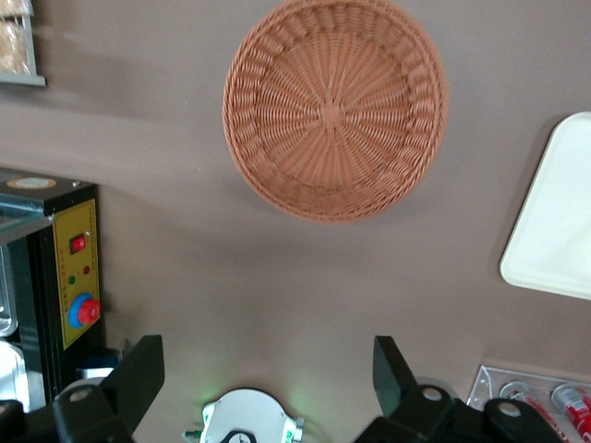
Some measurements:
**Question:** Determine whether point x=322, y=409 or point x=397, y=390 is closer to the camera. Answer in a sentence.
**Answer:** Of point x=322, y=409 and point x=397, y=390, nearest the camera position is point x=397, y=390.

**Question:** what is distance of point x=214, y=316 to the camera
Give it in mm. Answer in a sentence.
**Answer:** The picture puts point x=214, y=316 at a depth of 650 millimeters.

**Question:** how far between point x=322, y=409 and point x=275, y=189
Give it in mm. Answer in a sentence.
**Answer:** The estimated distance from point x=275, y=189 to point x=322, y=409 is 453 millimeters.

**Question:** In this picture, how far from the camera is point x=275, y=189? Give it in mm. Answer in a sentence.
**Answer:** Point x=275, y=189 lies at roughly 523 millimeters from the camera.

